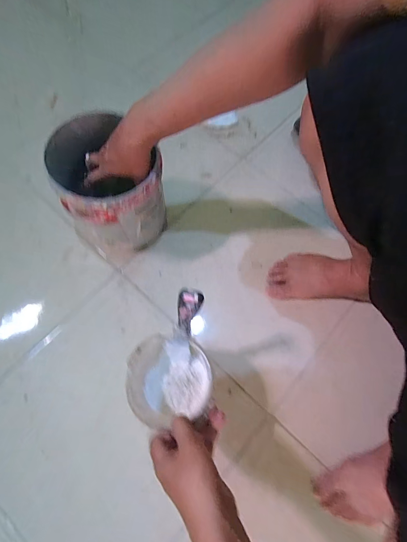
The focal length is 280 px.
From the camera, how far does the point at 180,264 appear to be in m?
0.593

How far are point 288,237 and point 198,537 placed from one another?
51.1cm

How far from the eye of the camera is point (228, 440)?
18.93 inches

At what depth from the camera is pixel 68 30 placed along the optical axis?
2.972 feet

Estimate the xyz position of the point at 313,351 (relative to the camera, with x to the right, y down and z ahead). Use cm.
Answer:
(21.1, 15.5, 54.2)

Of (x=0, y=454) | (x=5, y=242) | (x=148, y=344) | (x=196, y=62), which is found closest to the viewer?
(x=196, y=62)

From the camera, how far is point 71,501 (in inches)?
17.98

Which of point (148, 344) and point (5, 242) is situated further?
point (5, 242)

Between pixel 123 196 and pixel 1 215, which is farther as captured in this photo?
pixel 1 215

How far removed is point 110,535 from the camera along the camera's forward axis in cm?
44.9

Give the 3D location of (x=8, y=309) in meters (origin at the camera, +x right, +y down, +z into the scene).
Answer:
(-0.377, 0.075, 0.542)

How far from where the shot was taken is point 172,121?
364 millimetres

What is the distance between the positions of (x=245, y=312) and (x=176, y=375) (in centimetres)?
20.3

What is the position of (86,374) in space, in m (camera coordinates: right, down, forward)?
(-0.219, 0.194, 0.526)

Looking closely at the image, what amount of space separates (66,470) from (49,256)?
392mm

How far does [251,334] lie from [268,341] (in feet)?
0.117

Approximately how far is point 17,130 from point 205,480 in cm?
88.1

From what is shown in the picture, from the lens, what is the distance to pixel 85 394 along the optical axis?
1.699ft

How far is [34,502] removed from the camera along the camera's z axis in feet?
1.490

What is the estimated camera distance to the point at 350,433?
495mm

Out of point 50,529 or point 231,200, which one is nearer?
point 50,529

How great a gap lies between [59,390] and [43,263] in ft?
0.829

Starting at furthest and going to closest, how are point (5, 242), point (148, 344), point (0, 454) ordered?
point (5, 242)
point (0, 454)
point (148, 344)
